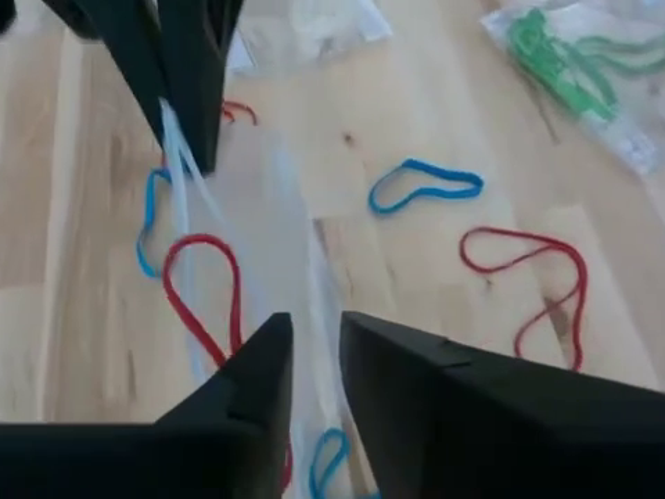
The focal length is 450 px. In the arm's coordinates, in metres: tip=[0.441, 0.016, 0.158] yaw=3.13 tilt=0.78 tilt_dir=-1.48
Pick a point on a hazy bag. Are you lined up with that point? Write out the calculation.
Hazy bag: pixel (615, 54)
Spot straight below the gripper: (318, 398)
Offset right in the picture ≈ 0.227 m
Offset up in the picture ≈ 0.236 m
Picture right, in the arm's axes = (cos(yaw), sin(yaw)) = (cos(3.13), sin(3.13)) = (-1.000, 0.012)
Picture up, in the arm's axes = (-sin(yaw), cos(yaw)) = (-0.012, -1.000)
Move = offset right · picture right + offset up · picture up = 0.227 · (-1.000, 0.012) + 0.236 · (-0.012, -1.000) = (-0.230, -0.233) m
Target = tip + move = (0.441, 0.016) + (-0.230, -0.233) = (0.211, -0.217) m
Length of the move = √((-0.230)² + (-0.233)²) = 0.327 m
Lined up (within 0.02 m)? 0.327 ≥ 0.02, so no
